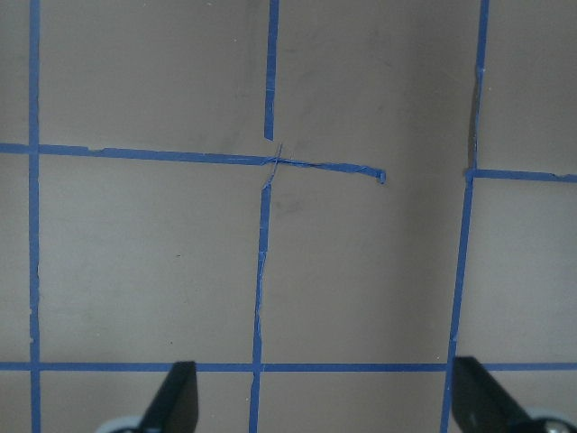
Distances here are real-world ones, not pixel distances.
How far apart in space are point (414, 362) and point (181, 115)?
40.0 centimetres

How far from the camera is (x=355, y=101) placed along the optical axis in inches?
18.41

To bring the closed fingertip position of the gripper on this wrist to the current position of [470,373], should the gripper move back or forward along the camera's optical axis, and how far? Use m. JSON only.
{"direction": "back", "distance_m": 0.029}

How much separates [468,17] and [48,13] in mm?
449

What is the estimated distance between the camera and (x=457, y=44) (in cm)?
47.2

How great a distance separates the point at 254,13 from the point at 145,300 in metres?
0.335

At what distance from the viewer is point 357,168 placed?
1.566 feet

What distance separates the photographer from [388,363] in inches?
20.14

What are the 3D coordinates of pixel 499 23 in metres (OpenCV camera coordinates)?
(0.238, -0.220, 0.473)

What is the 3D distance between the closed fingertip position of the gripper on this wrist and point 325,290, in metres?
0.333

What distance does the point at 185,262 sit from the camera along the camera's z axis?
470 mm

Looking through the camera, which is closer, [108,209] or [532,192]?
[108,209]

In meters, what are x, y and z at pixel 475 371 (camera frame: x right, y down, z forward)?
(0.058, 0.048, 0.131)

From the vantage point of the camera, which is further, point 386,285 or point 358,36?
point 386,285

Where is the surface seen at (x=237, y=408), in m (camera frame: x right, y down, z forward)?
(-0.062, 0.227, 0.498)

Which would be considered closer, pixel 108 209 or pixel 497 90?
pixel 108 209

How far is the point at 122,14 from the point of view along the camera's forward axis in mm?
431

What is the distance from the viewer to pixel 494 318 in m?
0.519

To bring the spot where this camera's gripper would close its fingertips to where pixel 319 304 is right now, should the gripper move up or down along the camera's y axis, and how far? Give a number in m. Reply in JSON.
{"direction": "down", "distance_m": 0.044}

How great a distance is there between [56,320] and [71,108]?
0.760ft

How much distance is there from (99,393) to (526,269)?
53.0cm

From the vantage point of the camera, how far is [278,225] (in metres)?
0.476

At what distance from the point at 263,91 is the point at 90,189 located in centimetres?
21.4

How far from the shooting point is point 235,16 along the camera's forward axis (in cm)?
44.3

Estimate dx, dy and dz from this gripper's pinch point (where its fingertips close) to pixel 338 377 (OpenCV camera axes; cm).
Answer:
(4.7, 13.6, 34.6)
